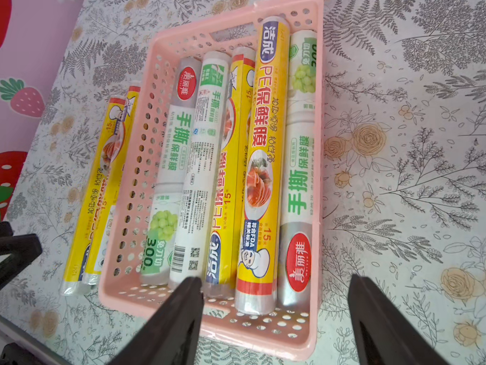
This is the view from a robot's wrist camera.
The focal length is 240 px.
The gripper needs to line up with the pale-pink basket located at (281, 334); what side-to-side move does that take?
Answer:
right: 0.6 cm
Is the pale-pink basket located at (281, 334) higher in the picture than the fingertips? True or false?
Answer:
false
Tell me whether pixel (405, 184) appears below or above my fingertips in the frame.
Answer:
above
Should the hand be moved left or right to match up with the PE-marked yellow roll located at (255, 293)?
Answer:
left
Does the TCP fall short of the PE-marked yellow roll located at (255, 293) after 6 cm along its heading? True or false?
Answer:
true
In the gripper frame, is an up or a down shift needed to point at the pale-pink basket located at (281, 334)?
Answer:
down
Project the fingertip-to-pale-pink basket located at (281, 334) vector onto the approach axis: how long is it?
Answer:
5.6 cm
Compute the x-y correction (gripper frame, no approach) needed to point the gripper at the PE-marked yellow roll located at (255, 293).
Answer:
left: 1.8 cm / down: 11.7 cm
